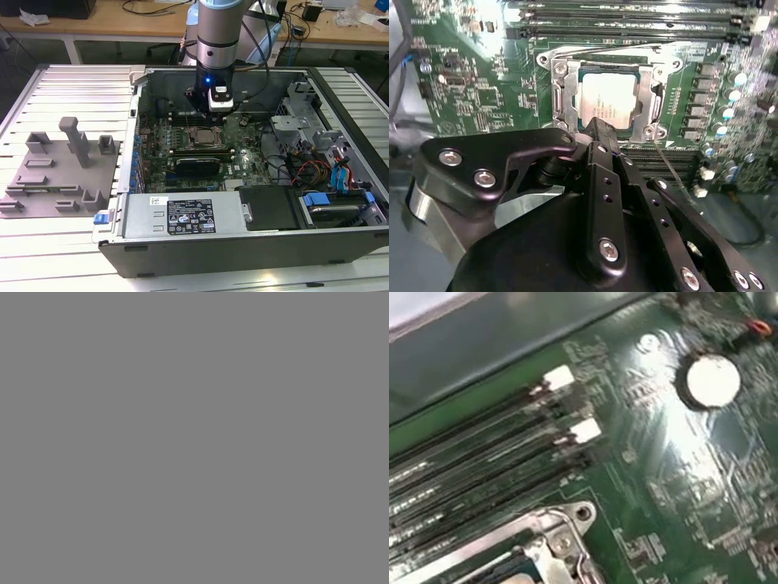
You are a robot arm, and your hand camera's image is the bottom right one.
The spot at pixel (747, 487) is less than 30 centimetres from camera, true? Yep.
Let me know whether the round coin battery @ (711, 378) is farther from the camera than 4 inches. Yep.
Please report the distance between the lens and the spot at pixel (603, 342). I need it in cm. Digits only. 21
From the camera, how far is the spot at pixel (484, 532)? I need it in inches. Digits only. 8
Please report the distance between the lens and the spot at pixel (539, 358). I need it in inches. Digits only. 8
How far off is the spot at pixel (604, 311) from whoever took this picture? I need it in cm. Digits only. 20
